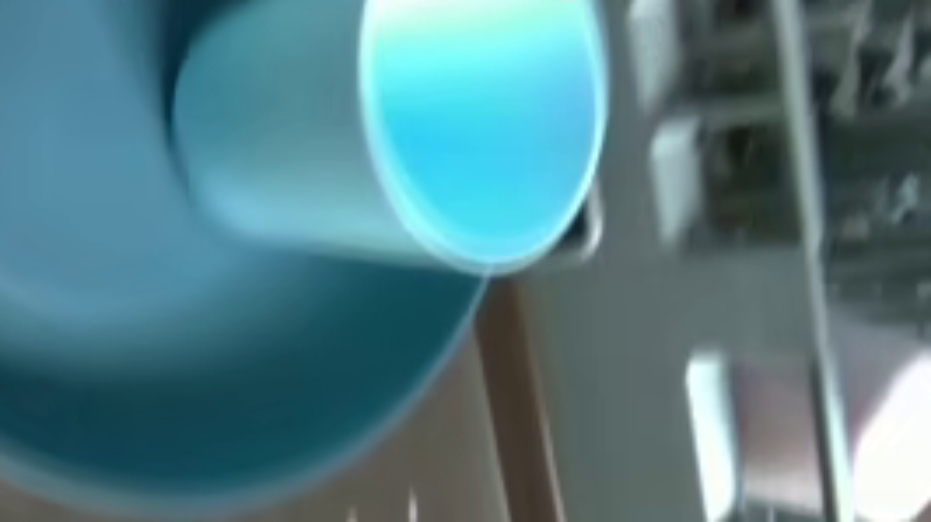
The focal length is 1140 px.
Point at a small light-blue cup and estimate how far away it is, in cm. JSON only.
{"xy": [327, 141], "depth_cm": 23.0}
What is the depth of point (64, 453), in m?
0.24
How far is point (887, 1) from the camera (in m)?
0.50
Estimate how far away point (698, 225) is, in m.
0.34
